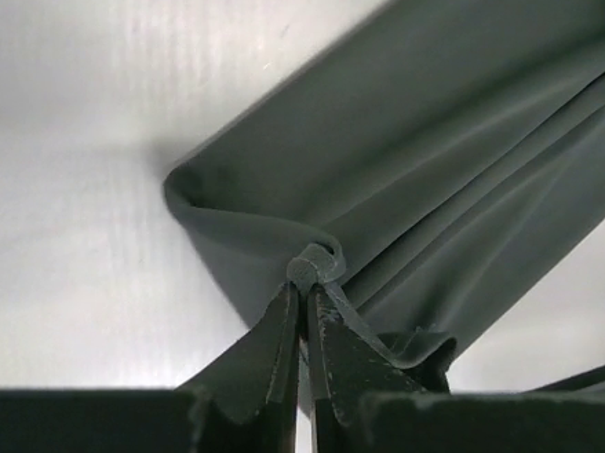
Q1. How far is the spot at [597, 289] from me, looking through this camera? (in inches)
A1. 15.0

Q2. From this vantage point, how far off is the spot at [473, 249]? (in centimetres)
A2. 30.5

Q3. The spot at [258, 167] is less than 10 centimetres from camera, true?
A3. no

